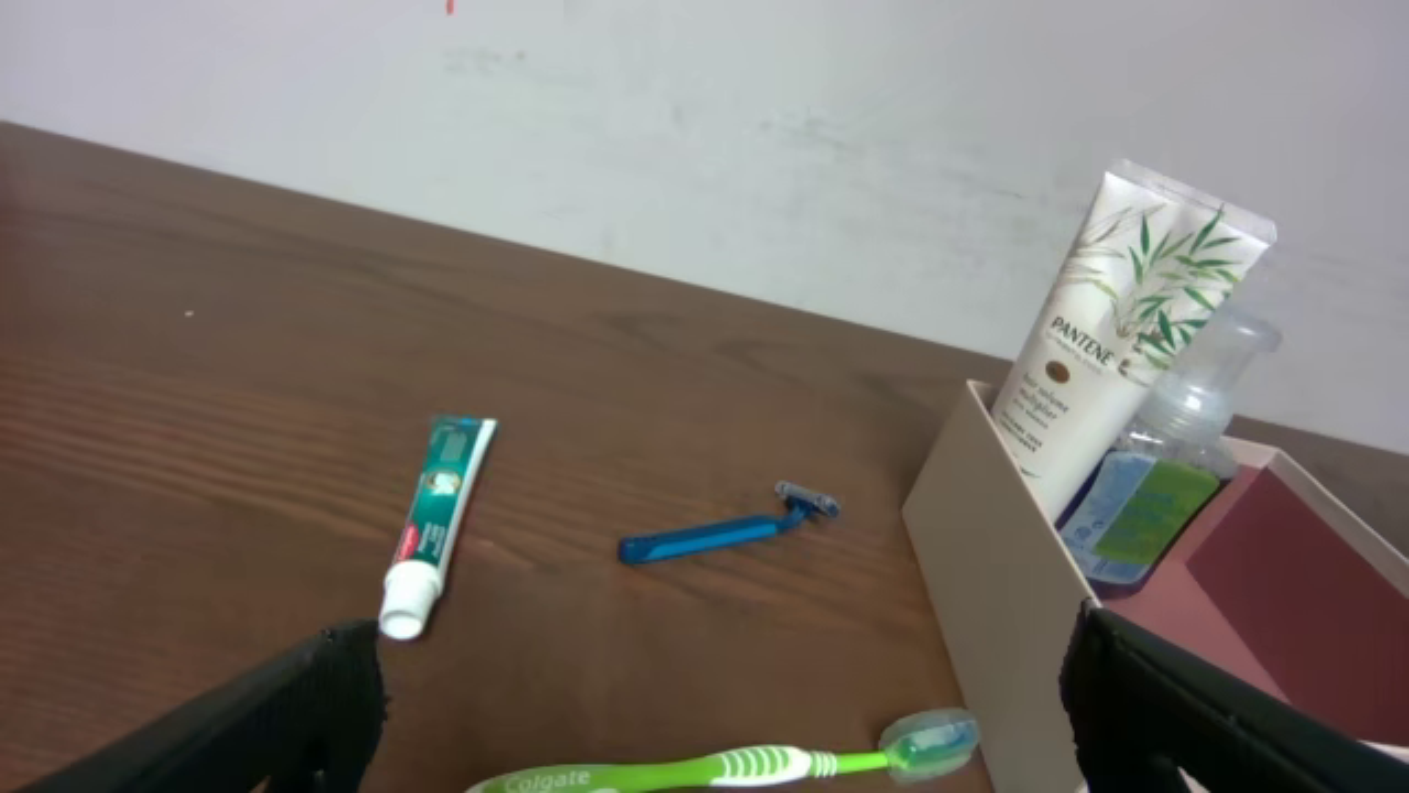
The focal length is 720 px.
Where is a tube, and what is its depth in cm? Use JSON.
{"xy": [1167, 250], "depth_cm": 27.6}
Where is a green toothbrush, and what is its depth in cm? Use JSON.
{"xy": [932, 739], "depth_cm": 26.7}
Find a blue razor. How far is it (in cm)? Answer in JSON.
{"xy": [643, 549], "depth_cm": 33.0}
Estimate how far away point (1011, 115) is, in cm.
53.8
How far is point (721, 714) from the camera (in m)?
0.277
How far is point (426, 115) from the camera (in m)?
0.547
